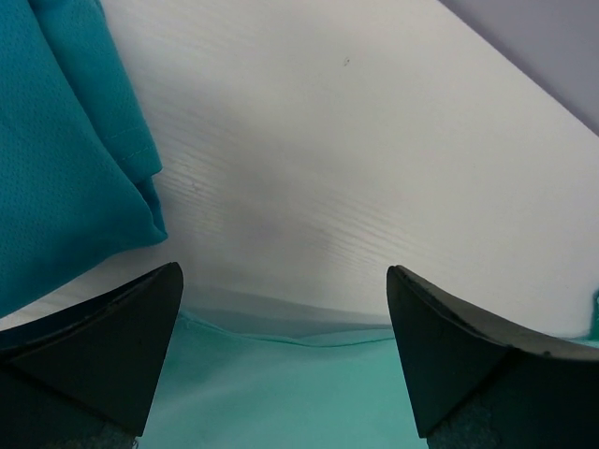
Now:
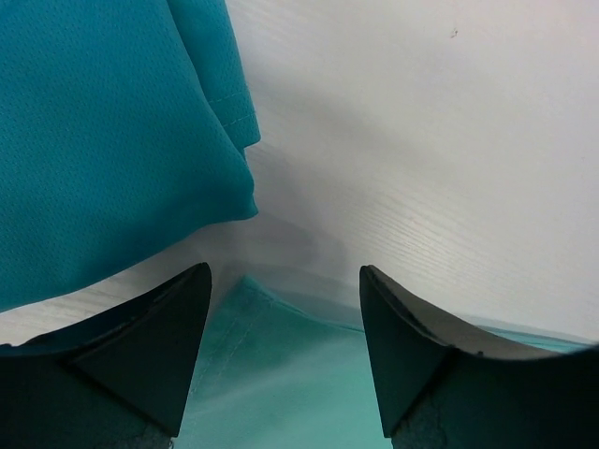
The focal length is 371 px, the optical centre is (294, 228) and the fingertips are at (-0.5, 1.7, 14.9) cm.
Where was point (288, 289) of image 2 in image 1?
[206, 308]
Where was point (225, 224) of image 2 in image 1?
[133, 251]
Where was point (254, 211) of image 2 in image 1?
[161, 237]
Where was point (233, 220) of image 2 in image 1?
[141, 246]
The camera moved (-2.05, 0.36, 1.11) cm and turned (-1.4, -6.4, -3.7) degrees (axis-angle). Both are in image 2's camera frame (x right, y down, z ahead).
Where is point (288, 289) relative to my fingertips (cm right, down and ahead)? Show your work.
Same point in image 1: (206, 308)
Lens distortion: small
Without the rotation = (206, 308) rotated by (1.4, 6.4, 3.7) degrees = (245, 293)
Shift in x = 245 - 288 = -43 px
Pixels from centre = 245 - 294 = -49 px
Depth = (focal length · move right - pixels from centre · move ahead) / shift = (371 · (-2.05) - (-49) · 1.11) / (-43) = (-760.55 - (-54.39)) / (-43) = -706.16 / (-43) = 16.4 cm
Right of the camera = (x - centre x) · depth / focal length = (288 - 294) · 16.4 / 371 = -0.3 cm
Down from the camera = (y - centre y) · depth / focal length = (289 - 228) · 16.4 / 371 = 2.7 cm
From the fingertips = (right, down, depth) - fingertips = (-0.3, 2.7, 16.4) - (-0.5, 1.7, 14.9) = (0.2, 1.0, 1.5) cm
Between the fingers? maybe
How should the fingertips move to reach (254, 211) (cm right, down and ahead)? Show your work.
Same point in image 1: (161, 237)
Lens distortion: small
Without the rotation = (161, 237) rotated by (1.4, 6.4, 3.7) degrees = (206, 221)
Shift in x = 206 - 254 = -48 px
Pixels from centre = 206 - 294 = -88 px
Depth = (focal length · move right - pixels from centre · move ahead) / shift = (371 · (-2.05) - (-88) · 1.11) / (-48) = (-760.55 - (-97.68)) / (-48) = -662.87 / (-48) = 13.8 cm
Right of the camera = (x - centre x) · depth / focal length = (254 - 294) · 13.8 / 371 = -1.5 cm
Down from the camera = (y - centre y) · depth / focal length = (211 - 228) · 13.8 / 371 = -0.6 cm
From the fingertips = (right, down, depth) - fingertips = (-1.5, -0.6, 13.8) - (-0.5, 1.7, 14.9) = (-1.0, -2.3, -1.1) cm
Between the fingers? no
